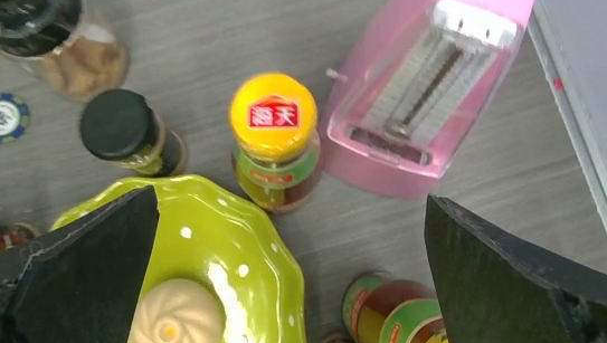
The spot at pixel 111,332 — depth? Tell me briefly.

Estimated at 11.7 centimeters.

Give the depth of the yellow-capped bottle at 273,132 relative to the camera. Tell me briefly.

Roughly 17.9 centimeters.

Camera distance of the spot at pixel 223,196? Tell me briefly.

34.1 centimeters or so.

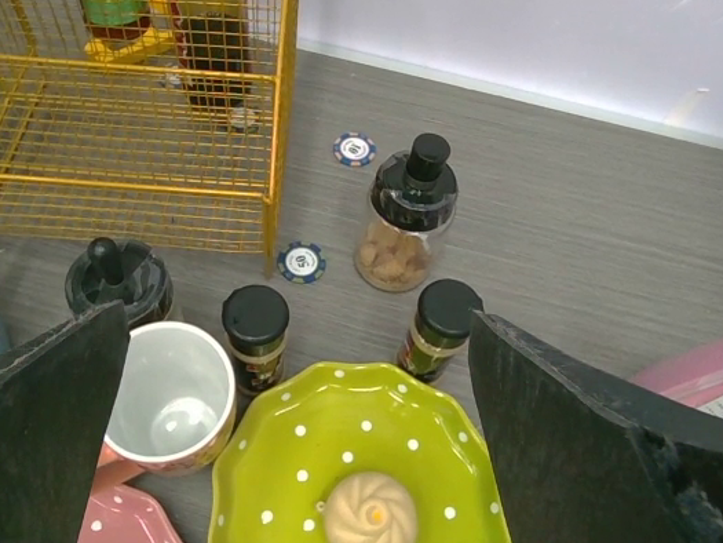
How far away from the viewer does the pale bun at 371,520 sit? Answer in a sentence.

The depth is 36.4 centimeters.

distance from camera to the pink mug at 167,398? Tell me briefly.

Somewhere near 40.9 centimeters.

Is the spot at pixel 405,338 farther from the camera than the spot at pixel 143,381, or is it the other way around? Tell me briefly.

The spot at pixel 405,338.

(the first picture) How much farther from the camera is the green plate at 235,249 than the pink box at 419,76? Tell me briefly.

Around 12.5 centimeters, I think.

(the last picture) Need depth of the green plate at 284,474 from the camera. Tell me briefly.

Approximately 40.6 centimeters.

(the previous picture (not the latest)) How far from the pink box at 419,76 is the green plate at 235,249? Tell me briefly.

About 19.1 centimeters, straight-line.

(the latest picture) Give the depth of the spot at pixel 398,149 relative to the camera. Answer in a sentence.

That's 57.5 centimeters.

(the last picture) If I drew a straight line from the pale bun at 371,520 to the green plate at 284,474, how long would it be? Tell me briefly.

Somewhere around 7.2 centimeters.

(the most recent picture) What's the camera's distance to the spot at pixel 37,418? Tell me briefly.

Maybe 9.8 centimeters.

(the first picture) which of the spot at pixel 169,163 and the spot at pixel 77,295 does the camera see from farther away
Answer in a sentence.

The farther one is the spot at pixel 169,163.

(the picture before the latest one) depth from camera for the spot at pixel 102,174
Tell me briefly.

36.4 centimeters.

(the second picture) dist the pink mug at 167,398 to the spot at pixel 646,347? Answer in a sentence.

My estimate is 37.6 centimeters.

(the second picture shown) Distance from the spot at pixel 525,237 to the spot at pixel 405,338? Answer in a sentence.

I'd say 17.4 centimeters.

